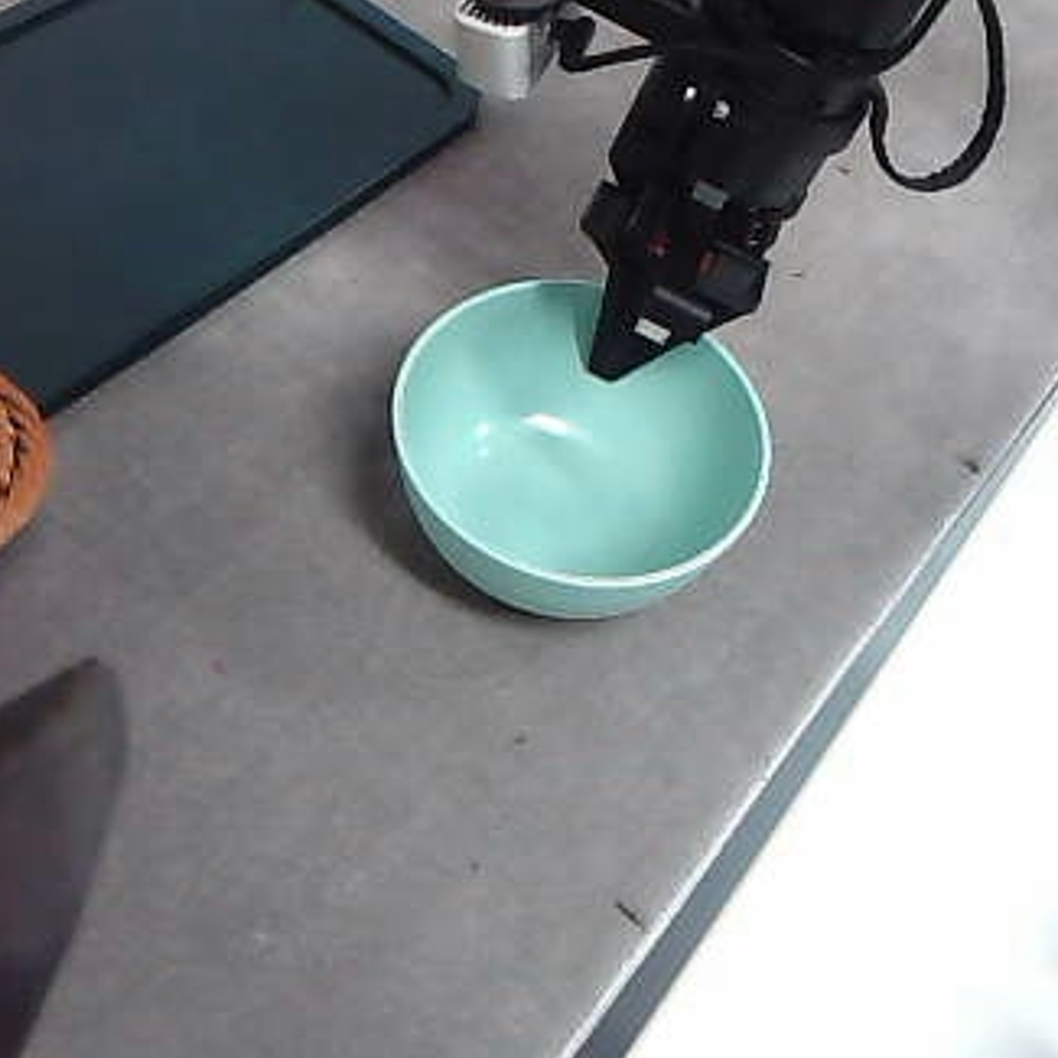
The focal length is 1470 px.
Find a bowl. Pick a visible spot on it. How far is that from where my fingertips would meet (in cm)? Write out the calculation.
Where the fingertips would meet: at (680, 692), depth ~ 12.3 cm
Bowl: at (568, 489), depth ~ 51.4 cm
Ahead = object depth - fingertip depth = 51.4 - 12.3 = 39.1 cm
Right of the fingertips ~ -3.6 cm
Down from the fingertips ~ 2.4 cm
Distance = sqrt(ahead**2 + right**2 + down**2) = sqrt(39.1**2 + (-3.6)**2 + 2.4**2) = 39.3 cm
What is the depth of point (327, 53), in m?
0.627
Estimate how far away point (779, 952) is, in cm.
43.0
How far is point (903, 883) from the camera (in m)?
0.452
